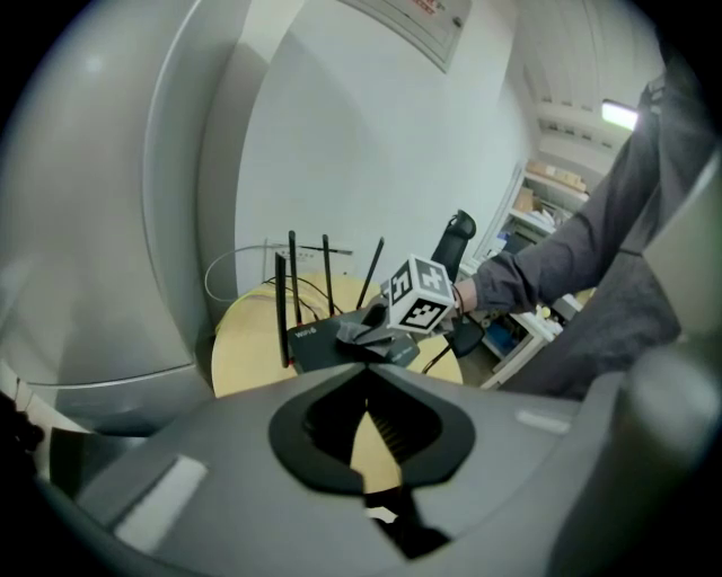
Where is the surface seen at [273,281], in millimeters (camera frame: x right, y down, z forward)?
(-262, -17, 464)

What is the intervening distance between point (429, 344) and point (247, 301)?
19.06 inches

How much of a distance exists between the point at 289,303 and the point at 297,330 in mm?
135

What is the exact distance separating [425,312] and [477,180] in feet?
3.236

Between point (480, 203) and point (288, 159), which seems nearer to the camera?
point (288, 159)

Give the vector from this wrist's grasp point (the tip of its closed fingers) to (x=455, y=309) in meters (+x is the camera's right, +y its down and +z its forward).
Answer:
(0.130, -0.020, 0.126)

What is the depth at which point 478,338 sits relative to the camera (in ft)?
3.303

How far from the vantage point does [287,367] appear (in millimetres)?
259

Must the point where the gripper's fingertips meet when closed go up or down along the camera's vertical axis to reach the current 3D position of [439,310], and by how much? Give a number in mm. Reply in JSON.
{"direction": "up", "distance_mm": 23}

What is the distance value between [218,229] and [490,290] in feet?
2.435

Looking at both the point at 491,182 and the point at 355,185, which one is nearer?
the point at 355,185

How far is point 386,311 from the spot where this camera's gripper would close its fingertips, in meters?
0.179

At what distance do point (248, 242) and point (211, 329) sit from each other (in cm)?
62.7

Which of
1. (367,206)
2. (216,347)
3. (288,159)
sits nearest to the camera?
(216,347)

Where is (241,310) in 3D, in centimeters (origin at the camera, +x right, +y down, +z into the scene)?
(-27.6, 5.3, 33.9)

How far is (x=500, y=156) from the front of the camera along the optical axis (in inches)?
29.04

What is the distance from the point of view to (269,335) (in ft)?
1.047

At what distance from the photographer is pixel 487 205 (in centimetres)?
104.2

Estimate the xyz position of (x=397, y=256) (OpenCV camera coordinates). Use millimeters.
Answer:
(155, -139, 750)

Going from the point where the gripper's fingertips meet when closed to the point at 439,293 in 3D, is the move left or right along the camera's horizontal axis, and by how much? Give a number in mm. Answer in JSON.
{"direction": "right", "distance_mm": 86}

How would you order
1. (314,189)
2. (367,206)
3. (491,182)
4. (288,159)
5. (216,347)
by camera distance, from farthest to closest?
(491,182), (367,206), (314,189), (288,159), (216,347)

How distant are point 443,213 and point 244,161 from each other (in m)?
0.803

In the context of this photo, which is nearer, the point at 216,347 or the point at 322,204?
the point at 216,347

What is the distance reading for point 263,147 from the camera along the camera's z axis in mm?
320

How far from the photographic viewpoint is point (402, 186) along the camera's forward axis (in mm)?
560

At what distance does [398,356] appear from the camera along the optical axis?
0.324 m

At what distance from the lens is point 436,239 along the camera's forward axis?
0.811m
